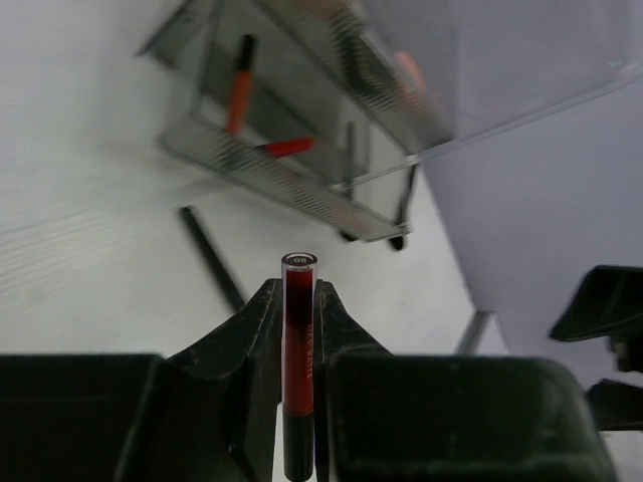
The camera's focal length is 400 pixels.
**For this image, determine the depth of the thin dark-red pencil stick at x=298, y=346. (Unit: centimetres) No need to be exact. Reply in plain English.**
The range from the camera to the thin dark-red pencil stick at x=298, y=346 is 13 centimetres.

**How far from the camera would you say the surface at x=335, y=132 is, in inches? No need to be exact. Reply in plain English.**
From where the picture was taken, the surface at x=335, y=132 is about 15 inches away.

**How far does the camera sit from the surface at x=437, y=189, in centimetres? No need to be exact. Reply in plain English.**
Relative to the camera, the surface at x=437, y=189 sits at a depth of 74 centimetres.

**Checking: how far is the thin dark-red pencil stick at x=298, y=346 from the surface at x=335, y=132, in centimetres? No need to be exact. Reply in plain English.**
The thin dark-red pencil stick at x=298, y=346 and the surface at x=335, y=132 sit about 28 centimetres from each other.

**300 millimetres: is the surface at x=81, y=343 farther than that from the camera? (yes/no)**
No

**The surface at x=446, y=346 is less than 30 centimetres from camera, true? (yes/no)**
No

